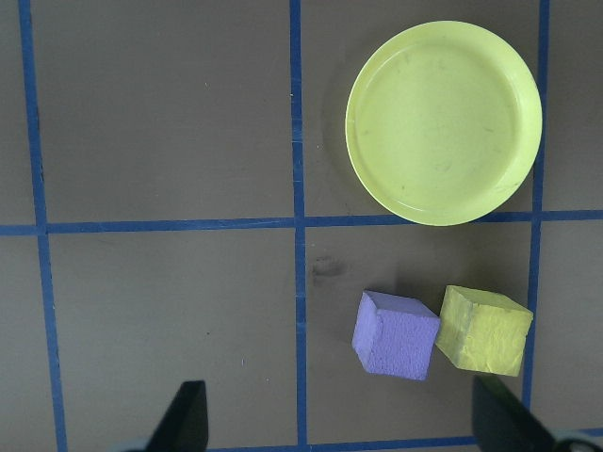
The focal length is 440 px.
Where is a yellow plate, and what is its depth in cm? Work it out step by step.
Pixel: (445, 112)
Endpoints: (443, 22), (443, 224)
Size in the image = 224 - 22 = 202 px
Real size ≈ 18.5 cm
Depth = focal length × real size / size in the image = 440 × 18.5 / 202 = 40.3 cm
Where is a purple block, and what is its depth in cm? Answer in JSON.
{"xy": [397, 327], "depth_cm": 37.7}
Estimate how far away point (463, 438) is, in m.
0.464
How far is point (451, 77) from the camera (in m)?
0.411
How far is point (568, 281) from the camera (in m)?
0.448
